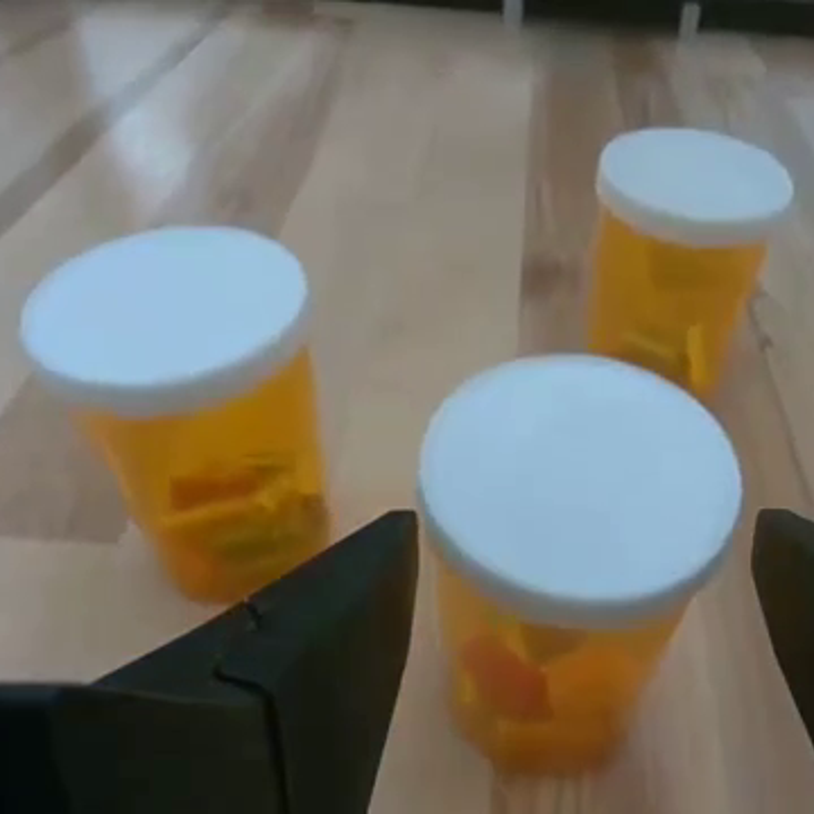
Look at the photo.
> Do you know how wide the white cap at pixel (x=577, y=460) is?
1.7 inches
